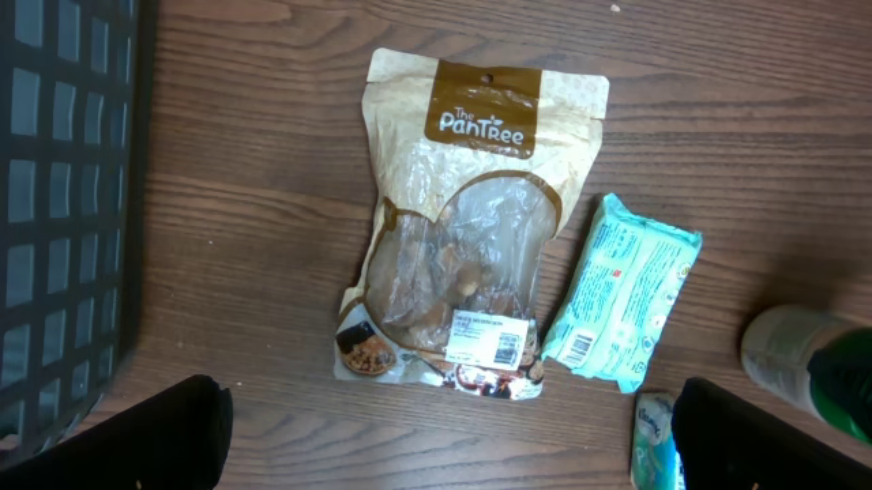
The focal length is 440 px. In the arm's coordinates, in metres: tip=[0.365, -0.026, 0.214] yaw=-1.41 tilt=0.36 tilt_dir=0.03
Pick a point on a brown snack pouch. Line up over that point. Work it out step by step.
Brown snack pouch: pixel (485, 134)
Spot straight below the gripper: (422, 268)
Offset right in the picture: about 0.038 m
Offset up in the picture: about 0.086 m
Picture right, in the arm's axes = (cos(yaw), sin(yaw)) = (cos(-1.41), sin(-1.41)) = (0.160, -0.987)
Picture up, in the arm's axes = (-sin(yaw), cos(yaw)) = (0.987, 0.160)
Move = offset right * picture right + offset up * picture up = 0.038 * (0.160, -0.987) + 0.086 * (0.987, 0.160) = (0.091, -0.024) m
Target = tip + move = (0.365, -0.026) + (0.091, -0.024) = (0.456, -0.050) m
Length of the move = sqrt(0.091^2 + (-0.024)^2) = 0.094 m
Lined up already (within 0.02 m)? 0.094 >= 0.02, so no
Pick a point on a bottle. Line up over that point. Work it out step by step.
Bottle: pixel (807, 349)
Spot straight below the gripper: (422, 268)
Offset right in the picture: about 0.238 m
Offset up in the picture: about -0.045 m
Picture right, in the arm's axes = (cos(yaw), sin(yaw)) = (cos(-1.41), sin(-1.41)) = (0.160, -0.987)
Picture up, in the arm's axes = (-sin(yaw), cos(yaw)) = (0.987, 0.160)
Move = offset right * picture right + offset up * picture up = 0.238 * (0.160, -0.987) + (-0.045) * (0.987, 0.160) = (-0.006, -0.242) m
Target = tip + move = (0.365, -0.026) + (-0.006, -0.242) = (0.359, -0.268) m
Length of the move = sqrt((-0.006)^2 + (-0.242)^2) = 0.242 m
Lined up already (within 0.02 m)? 0.242 >= 0.02, so no
